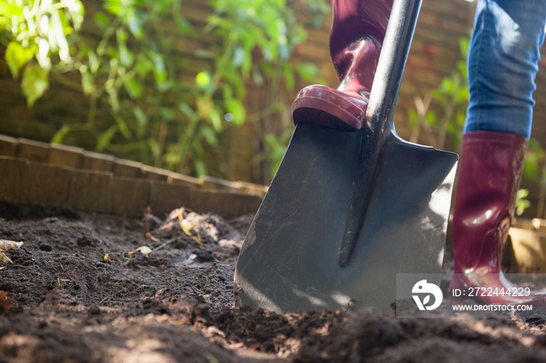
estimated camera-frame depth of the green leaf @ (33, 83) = 175.1 centimetres.
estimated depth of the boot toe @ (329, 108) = 114.9 centimetres.
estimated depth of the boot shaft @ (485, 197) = 126.7 centimetres.
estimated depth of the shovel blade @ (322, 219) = 114.5 centimetres.
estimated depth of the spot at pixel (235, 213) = 162.1 centimetres.
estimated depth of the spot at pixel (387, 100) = 115.7 centimetres.
